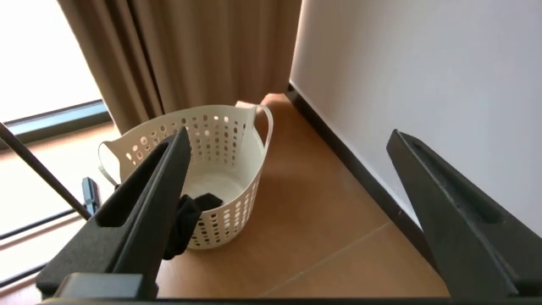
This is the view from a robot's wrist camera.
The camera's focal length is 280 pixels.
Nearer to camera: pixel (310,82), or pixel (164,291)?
It's pixel (164,291).
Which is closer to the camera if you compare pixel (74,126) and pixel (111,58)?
Pixel (111,58), by the look of it.
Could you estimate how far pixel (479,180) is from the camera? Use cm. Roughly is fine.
About 66 centimeters.
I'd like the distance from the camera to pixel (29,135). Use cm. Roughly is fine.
I'd say 102 centimeters.
